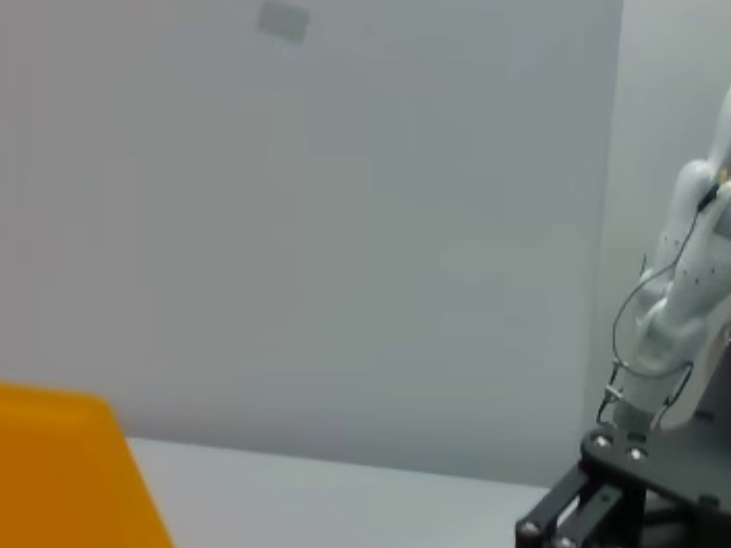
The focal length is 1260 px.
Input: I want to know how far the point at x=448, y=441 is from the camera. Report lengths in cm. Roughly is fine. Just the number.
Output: 81
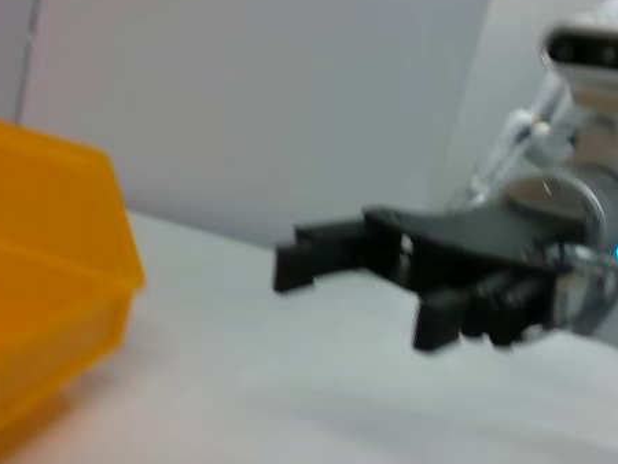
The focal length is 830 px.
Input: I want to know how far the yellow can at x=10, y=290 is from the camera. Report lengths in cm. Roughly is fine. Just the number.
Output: 44
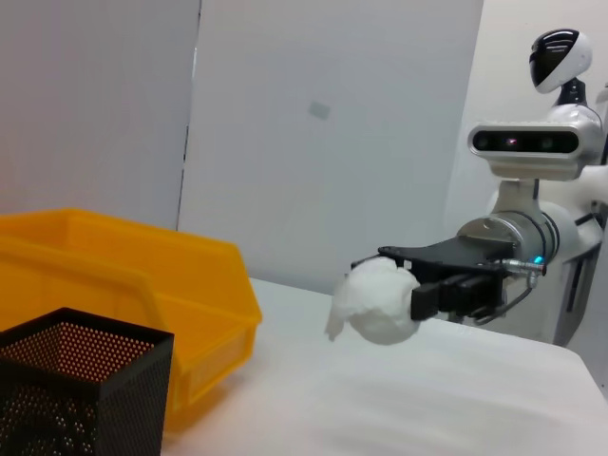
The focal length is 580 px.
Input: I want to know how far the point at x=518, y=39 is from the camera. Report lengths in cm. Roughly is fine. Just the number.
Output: 249
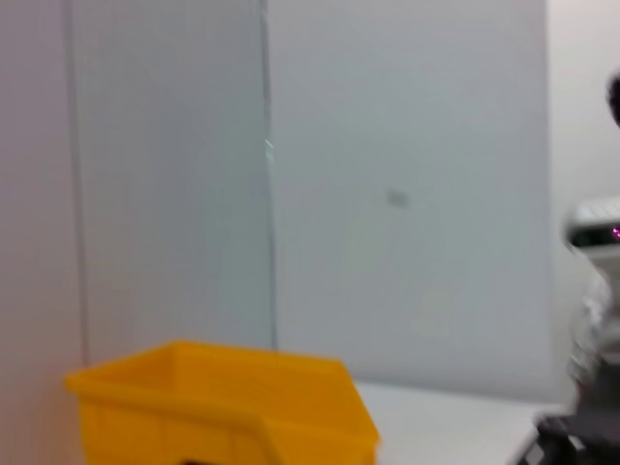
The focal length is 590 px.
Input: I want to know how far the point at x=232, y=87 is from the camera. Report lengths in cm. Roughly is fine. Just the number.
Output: 79
